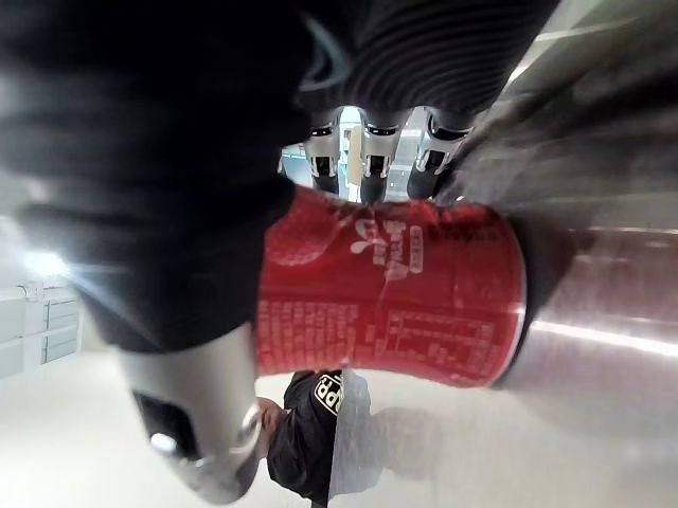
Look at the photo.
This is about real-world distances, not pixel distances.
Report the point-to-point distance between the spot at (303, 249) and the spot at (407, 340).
0.037 m

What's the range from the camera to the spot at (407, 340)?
0.085 m

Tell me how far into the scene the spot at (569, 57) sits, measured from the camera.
0.075 m

